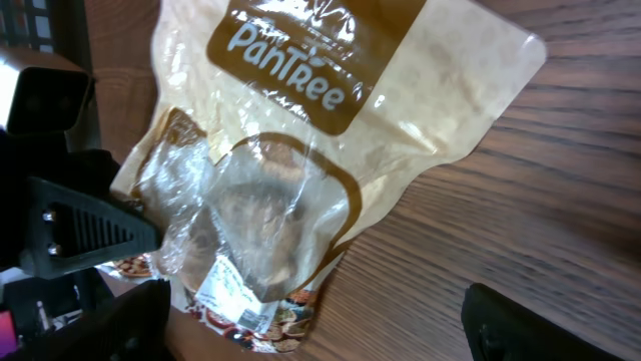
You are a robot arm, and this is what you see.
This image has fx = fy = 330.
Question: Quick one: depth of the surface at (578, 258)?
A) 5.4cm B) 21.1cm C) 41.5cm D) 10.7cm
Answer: D

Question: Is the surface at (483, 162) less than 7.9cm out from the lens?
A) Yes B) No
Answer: B

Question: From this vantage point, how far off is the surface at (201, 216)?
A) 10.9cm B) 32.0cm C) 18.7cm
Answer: C

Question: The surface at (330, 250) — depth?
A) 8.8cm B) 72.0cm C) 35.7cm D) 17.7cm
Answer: D

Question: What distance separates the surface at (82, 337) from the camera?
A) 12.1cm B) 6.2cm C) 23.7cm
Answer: B

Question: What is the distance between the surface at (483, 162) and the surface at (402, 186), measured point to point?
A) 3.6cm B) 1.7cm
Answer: A

